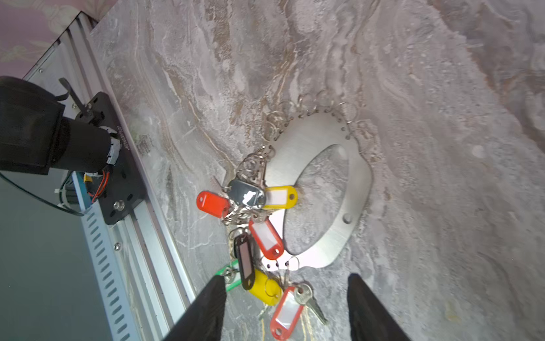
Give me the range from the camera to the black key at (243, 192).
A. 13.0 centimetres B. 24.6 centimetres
B. 24.6 centimetres
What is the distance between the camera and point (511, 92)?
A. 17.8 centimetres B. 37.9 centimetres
A. 17.8 centimetres
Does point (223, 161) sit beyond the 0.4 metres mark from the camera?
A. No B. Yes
A. No
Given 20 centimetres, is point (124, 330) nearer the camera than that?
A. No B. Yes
A. No
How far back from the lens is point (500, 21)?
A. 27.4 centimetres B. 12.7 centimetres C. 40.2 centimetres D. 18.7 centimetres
D. 18.7 centimetres
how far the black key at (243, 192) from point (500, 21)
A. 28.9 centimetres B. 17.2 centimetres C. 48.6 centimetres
A. 28.9 centimetres
